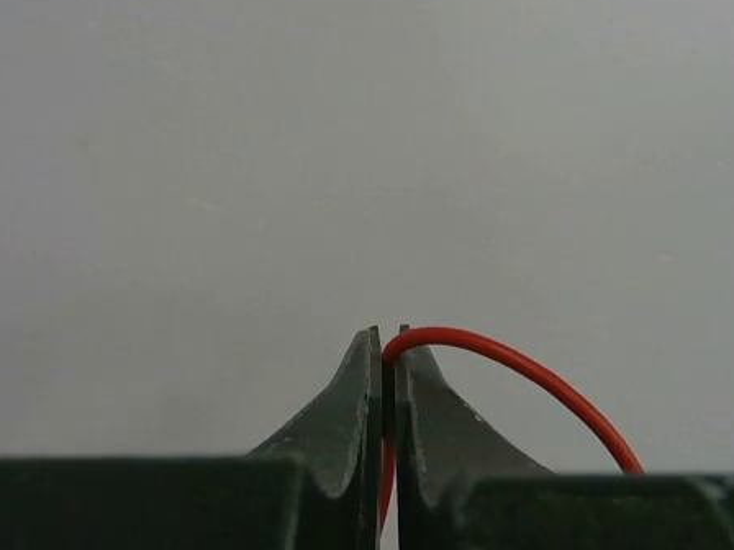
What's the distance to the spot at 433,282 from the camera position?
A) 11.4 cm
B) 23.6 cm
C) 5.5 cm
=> B
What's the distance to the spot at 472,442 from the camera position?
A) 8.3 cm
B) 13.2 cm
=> A
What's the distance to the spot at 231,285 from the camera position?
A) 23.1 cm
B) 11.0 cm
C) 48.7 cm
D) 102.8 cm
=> A
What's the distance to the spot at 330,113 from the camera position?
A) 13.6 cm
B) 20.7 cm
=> B
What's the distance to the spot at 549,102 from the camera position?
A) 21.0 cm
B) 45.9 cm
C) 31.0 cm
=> A
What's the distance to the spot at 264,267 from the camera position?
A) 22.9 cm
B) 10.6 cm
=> A
